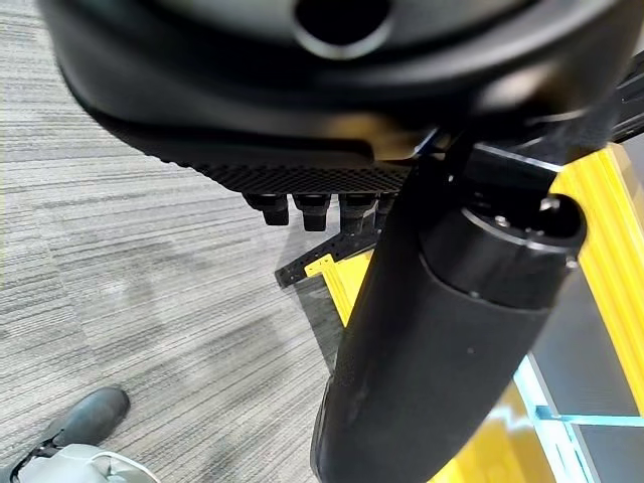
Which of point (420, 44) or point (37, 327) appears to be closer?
point (420, 44)

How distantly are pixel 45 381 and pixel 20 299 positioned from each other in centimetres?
13.1

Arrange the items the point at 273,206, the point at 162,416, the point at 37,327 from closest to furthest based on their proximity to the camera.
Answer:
the point at 273,206 < the point at 37,327 < the point at 162,416

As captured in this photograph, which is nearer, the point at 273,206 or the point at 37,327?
the point at 273,206

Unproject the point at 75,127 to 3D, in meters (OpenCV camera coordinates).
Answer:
(-0.481, -0.228, 0.555)

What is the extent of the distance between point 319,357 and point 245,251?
1.026 ft

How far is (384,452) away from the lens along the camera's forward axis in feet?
0.271

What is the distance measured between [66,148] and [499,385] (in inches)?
28.83

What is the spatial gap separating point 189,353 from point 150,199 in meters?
0.309

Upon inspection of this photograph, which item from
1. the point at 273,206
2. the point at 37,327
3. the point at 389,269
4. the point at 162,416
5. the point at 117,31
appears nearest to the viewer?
the point at 117,31

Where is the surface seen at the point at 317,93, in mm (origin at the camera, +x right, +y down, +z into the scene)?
(-3, -26, 50)

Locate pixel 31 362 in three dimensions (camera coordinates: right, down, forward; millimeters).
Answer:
(-458, 166, 447)

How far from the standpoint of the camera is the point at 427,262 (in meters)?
0.062

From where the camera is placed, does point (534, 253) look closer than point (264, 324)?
Yes

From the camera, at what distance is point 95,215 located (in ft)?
1.772

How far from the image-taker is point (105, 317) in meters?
0.514

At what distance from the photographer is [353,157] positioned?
0.213ft

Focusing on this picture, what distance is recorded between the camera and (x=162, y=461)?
0.511 m

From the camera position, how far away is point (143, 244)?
22.57 inches

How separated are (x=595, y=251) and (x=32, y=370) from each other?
29.76 inches

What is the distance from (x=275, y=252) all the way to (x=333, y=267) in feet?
0.685

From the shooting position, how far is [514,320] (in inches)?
2.46

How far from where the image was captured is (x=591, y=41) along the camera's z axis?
4.2 centimetres
